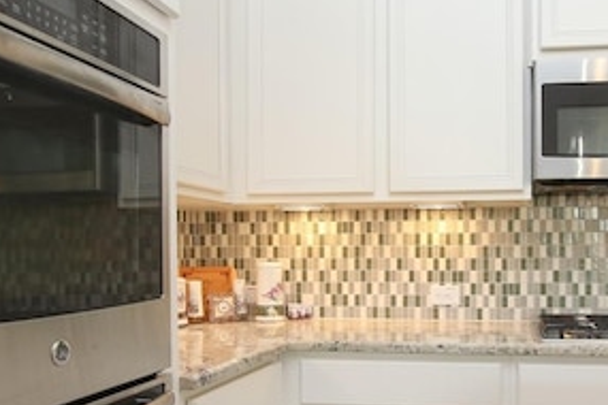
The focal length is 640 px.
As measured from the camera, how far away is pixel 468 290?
235 cm

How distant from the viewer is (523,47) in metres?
2.08

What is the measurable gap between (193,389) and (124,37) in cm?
71

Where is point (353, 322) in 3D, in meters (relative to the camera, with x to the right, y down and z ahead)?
(0.20, 0.46, 2.44)

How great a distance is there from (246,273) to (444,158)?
97 centimetres

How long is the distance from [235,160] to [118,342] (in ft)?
4.08

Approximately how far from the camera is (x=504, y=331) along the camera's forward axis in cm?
207

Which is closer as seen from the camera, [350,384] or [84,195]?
[84,195]

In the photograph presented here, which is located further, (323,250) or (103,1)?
(323,250)

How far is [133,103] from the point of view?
3.86ft

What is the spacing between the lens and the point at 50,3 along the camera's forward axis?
41.8 inches

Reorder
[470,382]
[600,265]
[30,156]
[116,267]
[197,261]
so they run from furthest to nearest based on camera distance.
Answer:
[197,261] > [600,265] > [470,382] > [116,267] > [30,156]

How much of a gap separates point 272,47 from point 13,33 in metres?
1.45

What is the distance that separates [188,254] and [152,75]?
1463 mm

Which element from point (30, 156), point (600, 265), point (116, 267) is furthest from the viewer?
point (600, 265)

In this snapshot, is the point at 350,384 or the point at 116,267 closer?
the point at 116,267

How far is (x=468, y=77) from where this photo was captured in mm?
2125

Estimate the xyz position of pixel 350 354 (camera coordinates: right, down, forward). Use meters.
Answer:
(0.15, 0.47, 1.94)

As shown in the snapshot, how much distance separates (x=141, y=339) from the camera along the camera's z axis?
1.22m

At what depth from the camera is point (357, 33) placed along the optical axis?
7.40ft

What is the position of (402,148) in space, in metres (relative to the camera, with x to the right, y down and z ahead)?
(0.34, -0.18, 2.19)

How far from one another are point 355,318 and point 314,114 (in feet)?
2.62

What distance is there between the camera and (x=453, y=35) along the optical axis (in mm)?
2153
